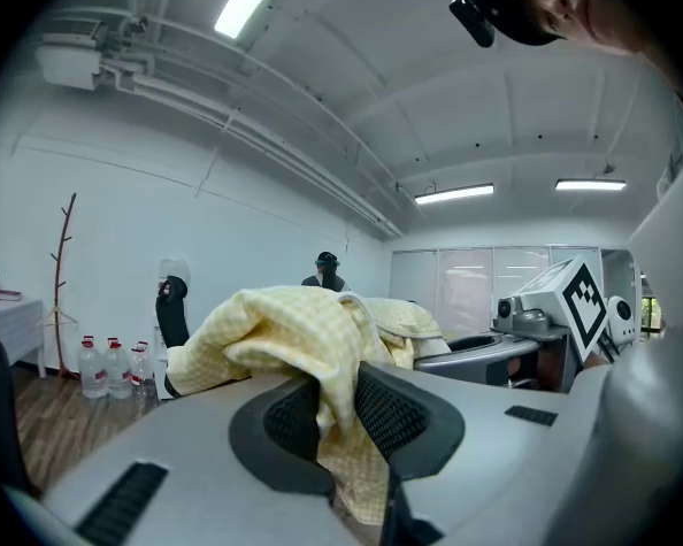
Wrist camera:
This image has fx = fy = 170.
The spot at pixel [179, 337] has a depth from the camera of 92 centimetres.
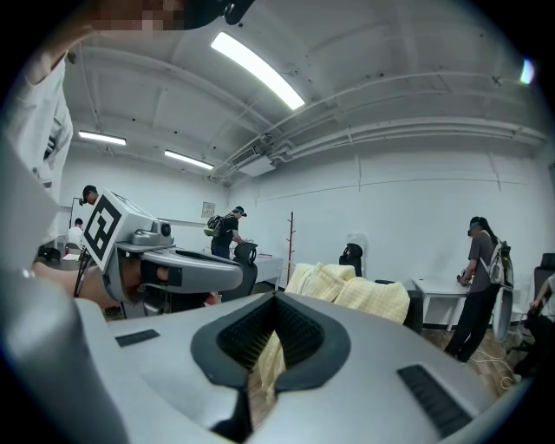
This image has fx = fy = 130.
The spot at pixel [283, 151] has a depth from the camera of 225 centimetres.
